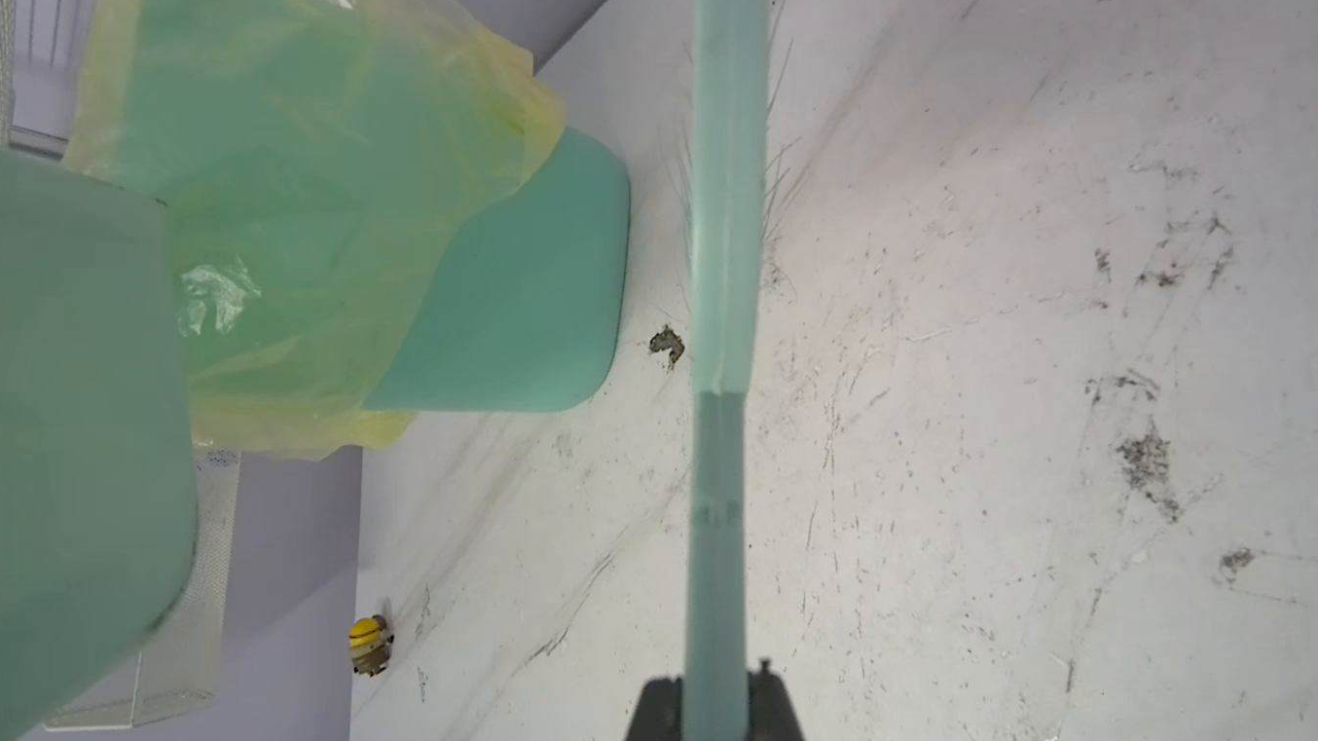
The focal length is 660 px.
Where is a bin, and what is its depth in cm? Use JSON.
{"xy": [493, 296], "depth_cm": 36.4}
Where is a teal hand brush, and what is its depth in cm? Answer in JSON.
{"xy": [724, 174], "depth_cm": 9.1}
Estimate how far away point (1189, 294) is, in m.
0.222
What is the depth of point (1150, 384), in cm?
22.7
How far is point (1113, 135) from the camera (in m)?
0.246
